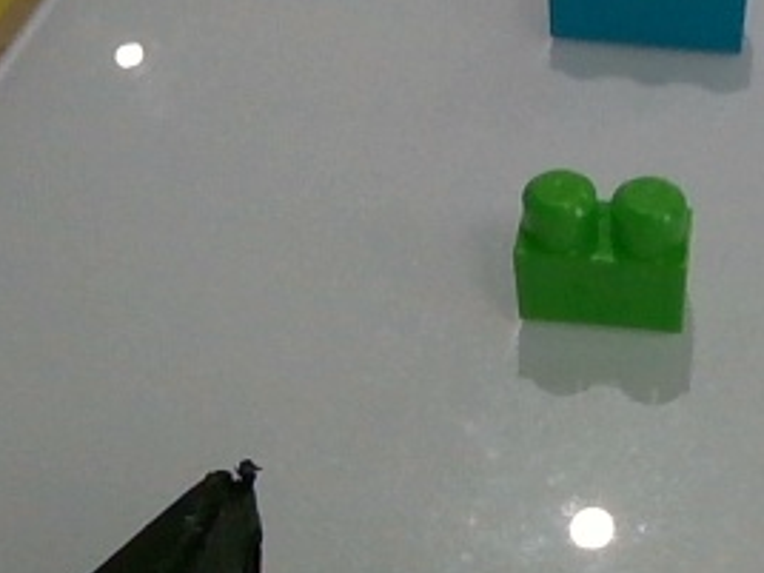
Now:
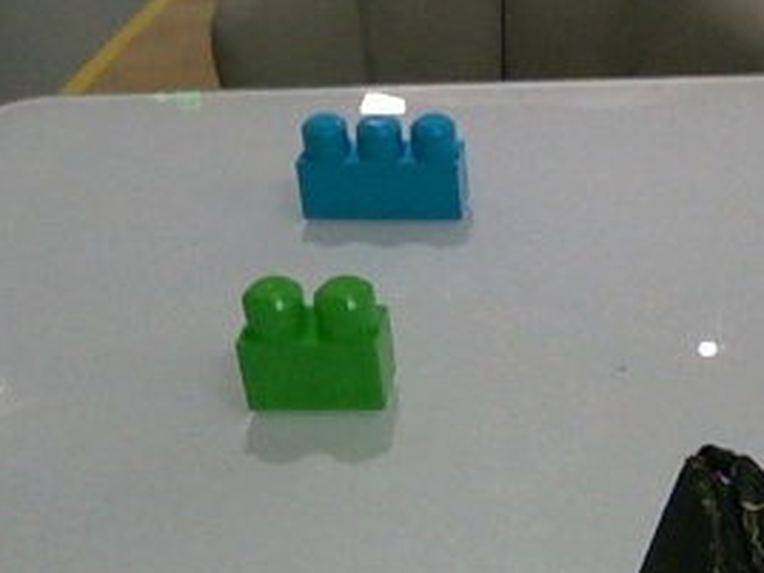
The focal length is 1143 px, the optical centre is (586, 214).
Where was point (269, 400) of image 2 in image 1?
[544, 310]
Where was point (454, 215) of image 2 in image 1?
[732, 48]
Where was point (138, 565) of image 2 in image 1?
[414, 524]
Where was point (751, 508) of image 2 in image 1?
on the gripper
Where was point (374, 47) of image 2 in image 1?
out of view
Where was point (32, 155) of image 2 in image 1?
out of view
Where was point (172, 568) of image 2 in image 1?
[454, 533]
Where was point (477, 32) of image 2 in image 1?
out of view
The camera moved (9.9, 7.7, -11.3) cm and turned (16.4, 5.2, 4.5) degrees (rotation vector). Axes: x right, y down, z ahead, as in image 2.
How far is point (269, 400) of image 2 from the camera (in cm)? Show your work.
Match in image 1: (544, 310)
Lens distortion: small
Without the rotation = (544, 310) rotated by (-16.4, -5.2, -4.5) degrees = (454, 667)
Shift in y = 667 - 400 = 267 px
Pixels from centre = 667 - 214 = 453 px
Depth = (focal length · move down - pixels from centre · move ahead) / shift = (1143 · 7.7 - 453 · (-11.3)) / 267 = (8801.1 - (-5118.9)) / 267 = 13920 / 267 = 52.1 cm
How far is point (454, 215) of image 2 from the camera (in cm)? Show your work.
Match in image 1: (732, 48)
Lens distortion: small
Without the rotation = (732, 48) rotated by (-16.4, -5.2, -4.5) degrees = (626, 370)
Shift in x = 626 - 454 = 172 px
Pixels from centre = 626 - 586 = 40 px
Depth = (focal length · move right - pixels from centre · move ahead) / shift = (1143 · 9.9 - 40 · (-11.3)) / 172 = (11315.7 - (-452)) / 172 = 11767.7 / 172 = 68.4 cm
